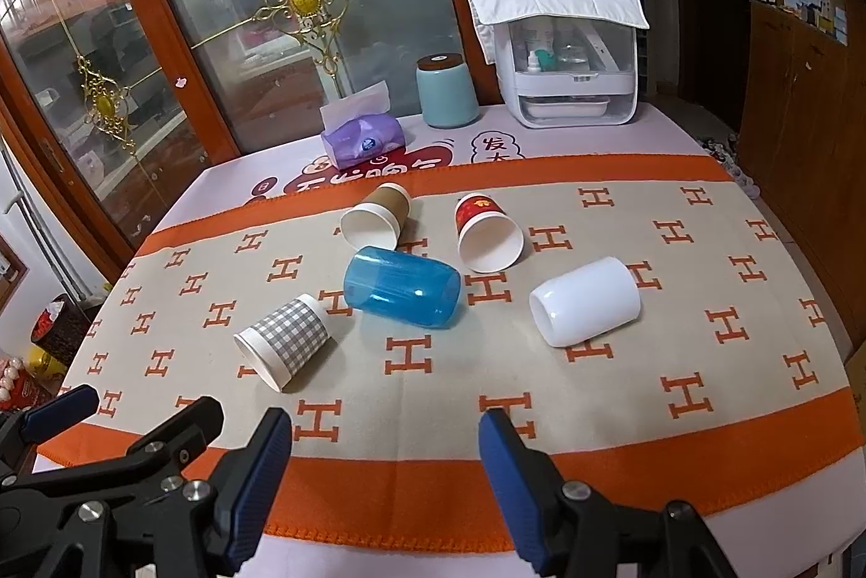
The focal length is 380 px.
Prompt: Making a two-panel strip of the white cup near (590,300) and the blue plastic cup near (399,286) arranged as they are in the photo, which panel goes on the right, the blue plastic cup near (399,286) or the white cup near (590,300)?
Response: the white cup

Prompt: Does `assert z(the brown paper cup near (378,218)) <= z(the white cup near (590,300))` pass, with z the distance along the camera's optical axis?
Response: no

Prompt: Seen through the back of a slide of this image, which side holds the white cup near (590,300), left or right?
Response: left

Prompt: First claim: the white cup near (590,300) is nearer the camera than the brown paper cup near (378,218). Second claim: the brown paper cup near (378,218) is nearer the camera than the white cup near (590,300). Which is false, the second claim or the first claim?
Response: the second claim

